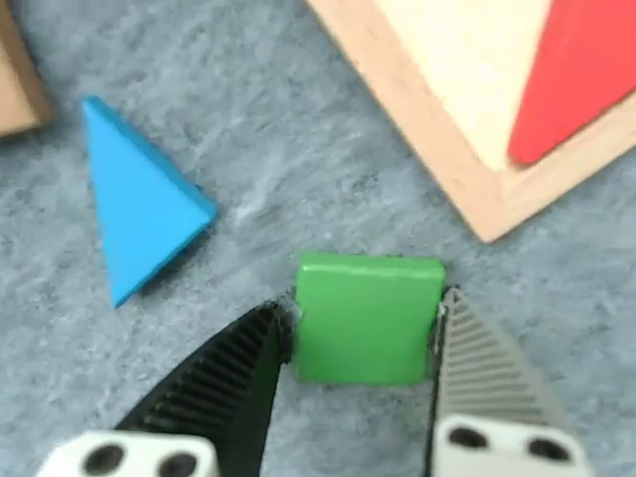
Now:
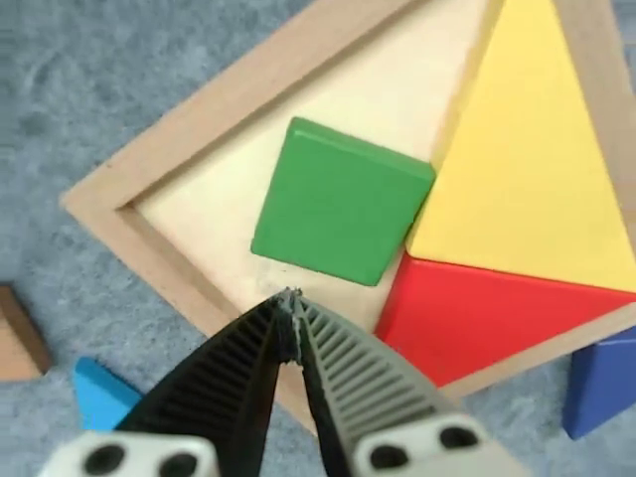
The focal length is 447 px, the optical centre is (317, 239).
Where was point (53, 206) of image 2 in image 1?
out of view
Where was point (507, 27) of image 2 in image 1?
out of view
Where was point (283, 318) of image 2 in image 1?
on the gripper
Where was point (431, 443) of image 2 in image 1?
on the gripper
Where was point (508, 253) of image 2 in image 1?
out of view
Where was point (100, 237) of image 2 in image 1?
out of view
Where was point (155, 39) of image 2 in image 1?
out of view
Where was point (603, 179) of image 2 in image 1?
out of view
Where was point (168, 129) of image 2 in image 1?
out of view
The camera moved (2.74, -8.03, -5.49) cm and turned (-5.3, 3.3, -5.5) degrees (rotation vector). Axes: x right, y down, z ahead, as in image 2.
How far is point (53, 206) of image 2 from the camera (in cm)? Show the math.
Same point in image 1: out of view, so can't triangulate
Depth by eye ≈ 11.8 cm
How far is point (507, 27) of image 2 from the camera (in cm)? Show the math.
Same point in image 1: out of view, so can't triangulate
Depth by eye ≈ 8.7 cm
